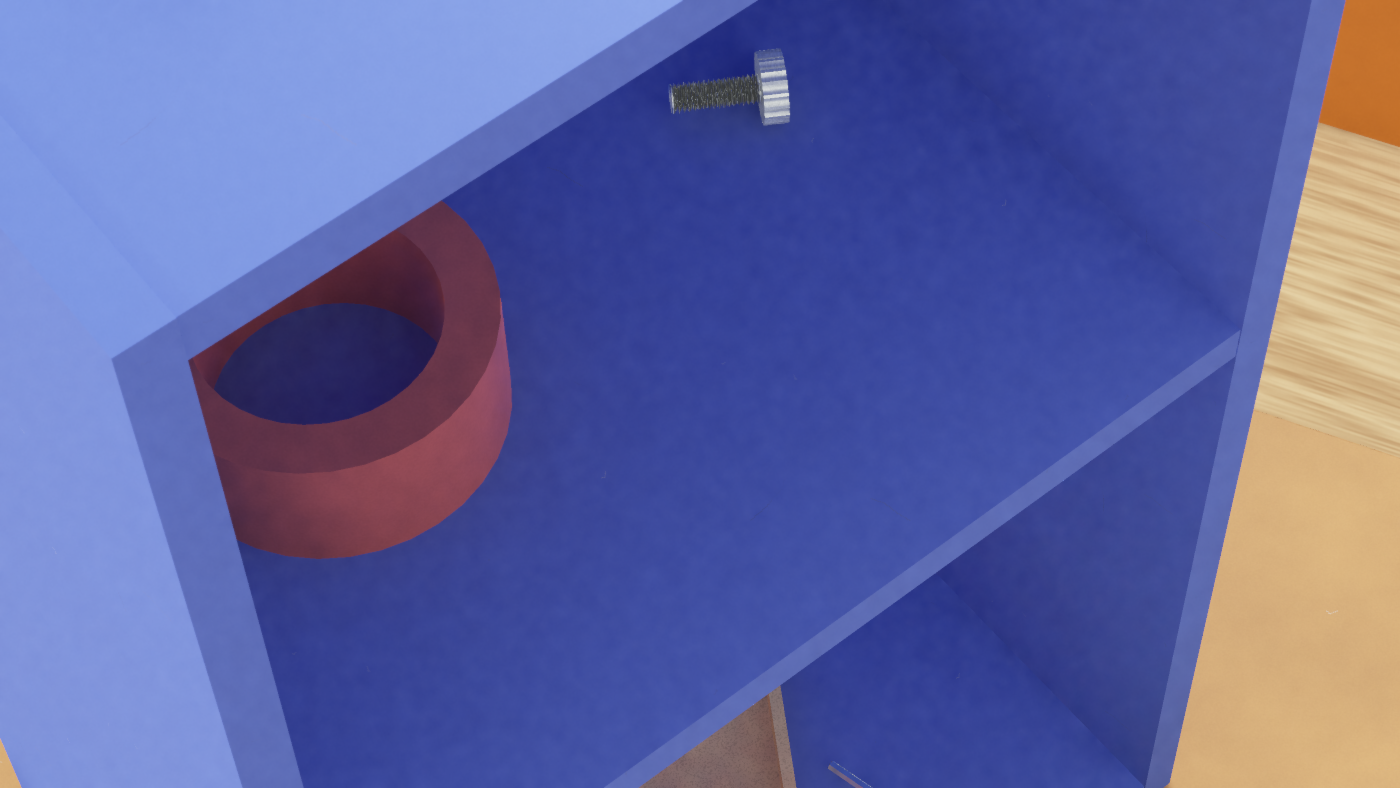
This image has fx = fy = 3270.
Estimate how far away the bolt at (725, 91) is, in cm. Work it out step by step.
True span ≈ 3.8 cm
Edges: (669, 99), (787, 84)
Span in the image = √((787 - 669)² + (99 - 84)²) = 119 px
Distance = focal length · true span / span in the image = 3270 · 3.8 / 119 = 104.4 cm
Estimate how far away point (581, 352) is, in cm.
100.9
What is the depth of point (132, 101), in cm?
66.4
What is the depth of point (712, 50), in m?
1.074
